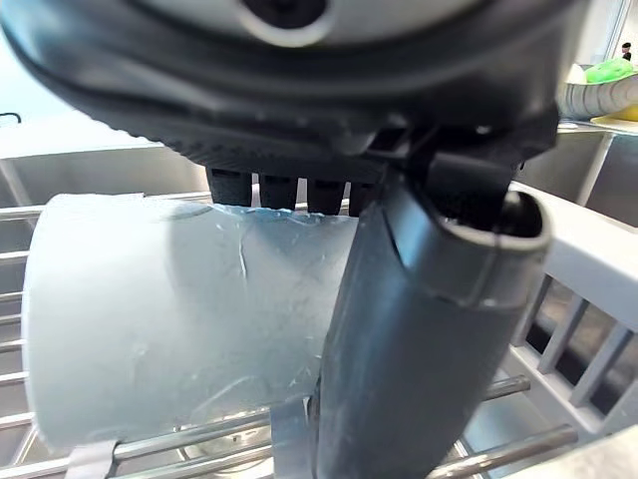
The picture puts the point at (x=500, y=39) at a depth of 4.1 centimetres.
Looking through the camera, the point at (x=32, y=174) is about 30.9 centimetres away.
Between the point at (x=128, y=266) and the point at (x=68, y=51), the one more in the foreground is the point at (x=68, y=51).
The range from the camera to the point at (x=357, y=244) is 6.3 centimetres.
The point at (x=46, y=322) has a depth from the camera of 7.1 centimetres.
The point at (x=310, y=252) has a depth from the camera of 9.0 centimetres.
